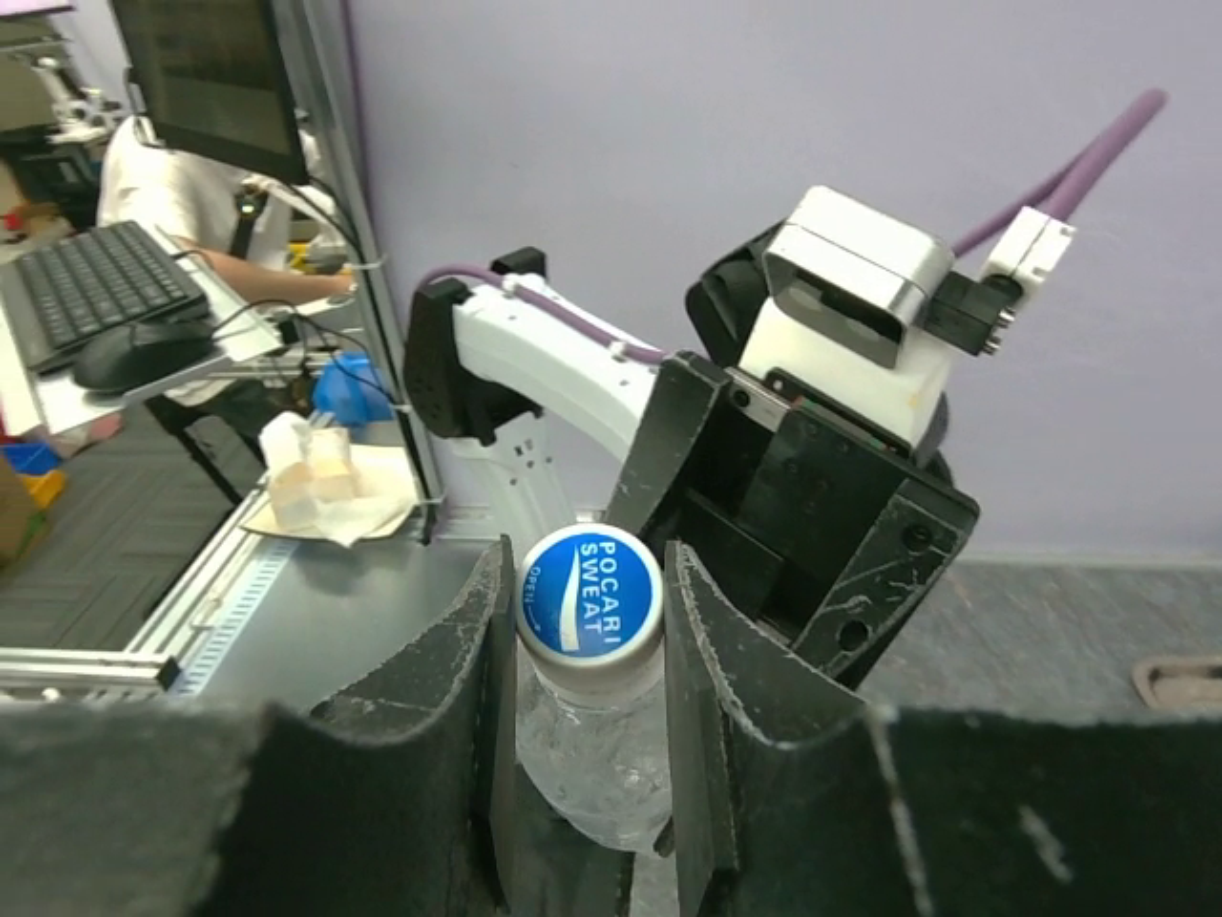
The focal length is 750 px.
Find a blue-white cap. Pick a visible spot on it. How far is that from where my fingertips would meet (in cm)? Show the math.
Where the fingertips would meet: pixel (597, 564), depth ≈ 14.9 cm
Blue-white cap: pixel (592, 577), depth ≈ 14.0 cm
Forward = object depth − fingertip depth = 14.0 − 14.9 = -0.9 cm
Right of the fingertips ≈ -0.1 cm
Down from the fingertips ≈ 0.1 cm
Straight-line distance = √(forward² + right² + down²) = √((-0.9)² + (-0.1)² + 0.1²) = 0.9 cm
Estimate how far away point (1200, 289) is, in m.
0.704
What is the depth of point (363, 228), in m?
0.750
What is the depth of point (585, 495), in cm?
95.8
